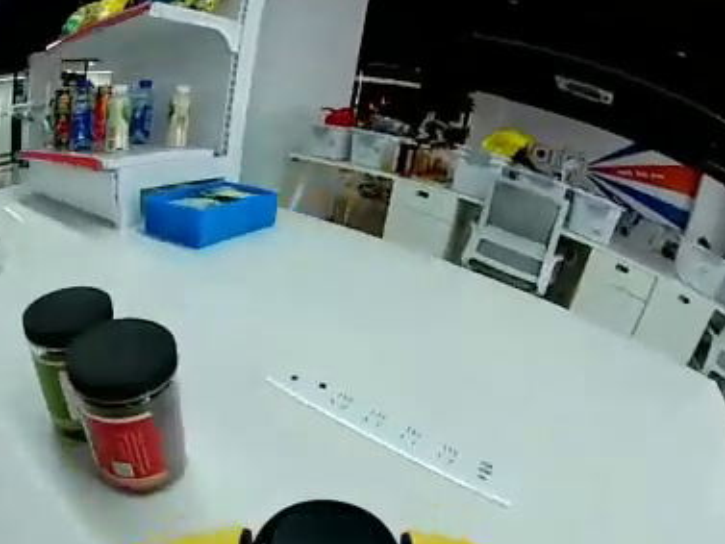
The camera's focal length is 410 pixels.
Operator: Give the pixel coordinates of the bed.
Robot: This photo doesn't show any bed.
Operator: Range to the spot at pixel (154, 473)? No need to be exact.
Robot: 25 centimeters
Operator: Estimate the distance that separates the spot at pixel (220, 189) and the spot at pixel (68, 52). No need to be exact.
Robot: 81 centimeters
